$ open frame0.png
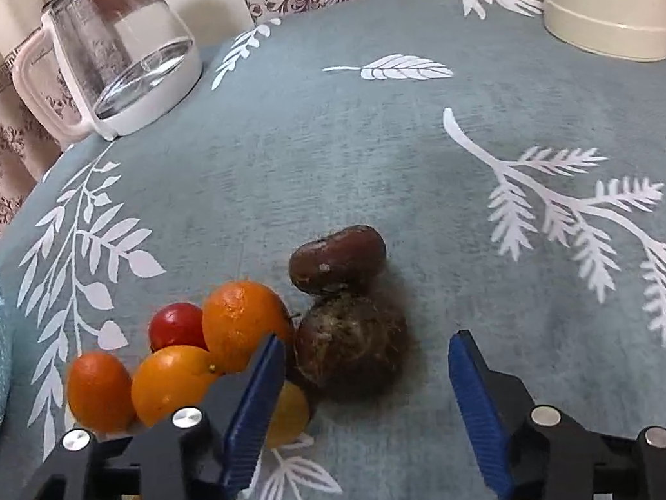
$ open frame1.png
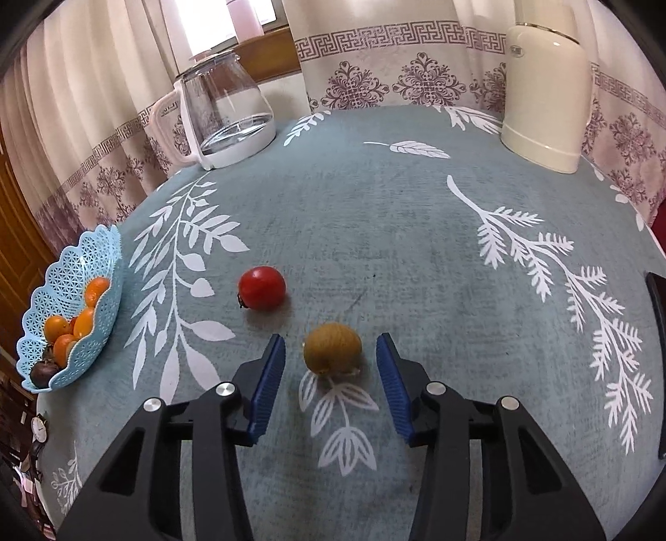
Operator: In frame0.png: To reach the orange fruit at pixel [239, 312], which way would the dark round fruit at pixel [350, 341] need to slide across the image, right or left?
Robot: left
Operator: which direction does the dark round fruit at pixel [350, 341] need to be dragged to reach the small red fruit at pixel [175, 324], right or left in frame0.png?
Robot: left
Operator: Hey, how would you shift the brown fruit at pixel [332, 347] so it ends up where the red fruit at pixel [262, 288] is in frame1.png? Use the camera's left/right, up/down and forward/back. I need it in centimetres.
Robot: left 4.2; up 2.5; forward 3.6
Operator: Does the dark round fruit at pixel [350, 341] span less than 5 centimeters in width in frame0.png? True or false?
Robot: True.
